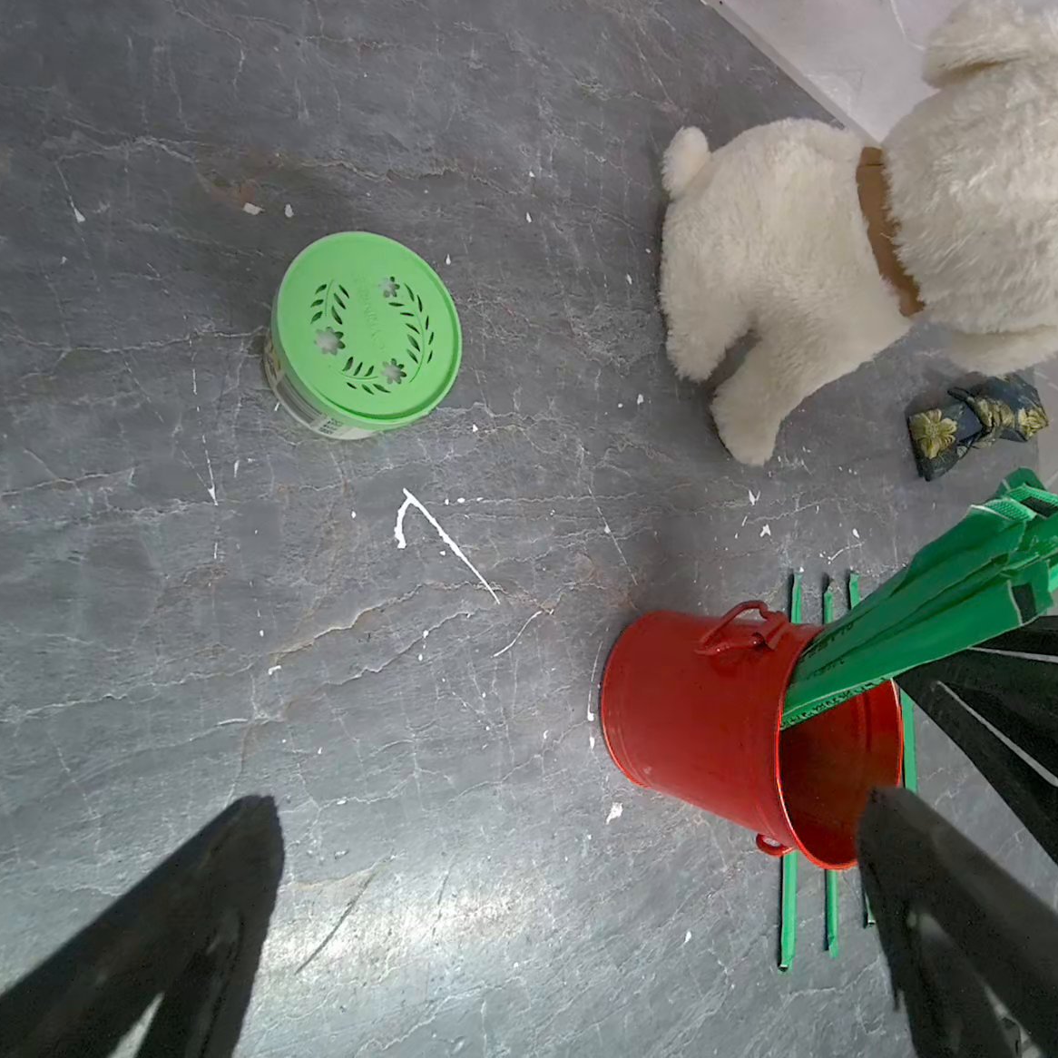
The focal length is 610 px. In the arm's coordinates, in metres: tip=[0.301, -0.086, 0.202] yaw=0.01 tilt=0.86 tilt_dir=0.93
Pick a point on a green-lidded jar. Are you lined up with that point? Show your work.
Green-lidded jar: pixel (366, 322)
Where the gripper would land if lowered vertically: (310, 698)
Gap right in the picture ≈ -0.001 m
Gap up in the picture ≈ 0.129 m
Picture right, in the arm's axes = (cos(yaw), sin(yaw)) = (cos(0.01), sin(0.01)) = (1.000, 0.010)
Picture up, in the arm's axes = (-sin(yaw), cos(yaw)) = (-0.010, 1.000)
Move = gap right × picture right + gap up × picture up = -0.001 × (1.000, 0.010) + 0.129 × (-0.010, 1.000) = (-0.002, 0.129) m
Target = tip + move = (0.301, -0.086) + (-0.002, 0.129) = (0.299, 0.043) m
Distance to move = √((-0.002)² + 0.129²) = 0.129 m
Lined up (within 0.02 m)? 0.129 ≥ 0.02, so no
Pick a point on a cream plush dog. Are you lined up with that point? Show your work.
Cream plush dog: pixel (994, 224)
Where the gripper would land if lowered vertically: (310, 698)
Gap right in the picture ≈ 0.236 m
Gap up in the picture ≈ 0.188 m
Picture right, in the arm's axes = (cos(yaw), sin(yaw)) = (cos(0.01), sin(0.01)) = (1.000, 0.010)
Picture up, in the arm's axes = (-sin(yaw), cos(yaw)) = (-0.010, 1.000)
Move = gap right × picture right + gap up × picture up = 0.236 × (1.000, 0.010) + 0.188 × (-0.010, 1.000) = (0.234, 0.190) m
Target = tip + move = (0.301, -0.086) + (0.234, 0.190) = (0.535, 0.104) m
Distance to move = √(0.234² + 0.190²) = 0.301 m
Lined up (within 0.02 m)? 0.301 ≥ 0.02, so no
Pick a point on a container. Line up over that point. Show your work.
Container: pixel (698, 674)
Where the gripper would land if lowered vertically: (310, 698)
Gap right in the picture ≈ 0.152 m
Gap up in the picture ≈ 0.004 m
Picture right, in the arm's axes = (cos(yaw), sin(yaw)) = (cos(0.01), sin(0.01)) = (1.000, 0.010)
Picture up, in the arm's axes = (-sin(yaw), cos(yaw)) = (-0.010, 1.000)
Move = gap right × picture right + gap up × picture up = 0.152 × (1.000, 0.010) + 0.004 × (-0.010, 1.000) = (0.152, 0.006) m
Target = tip + move = (0.301, -0.086) + (0.152, 0.006) = (0.453, -0.080) m
Distance to move = √(0.152² + 0.006²) = 0.152 m
Lined up before the move (within 0.02 m)? 0.152 ≥ 0.02, so no
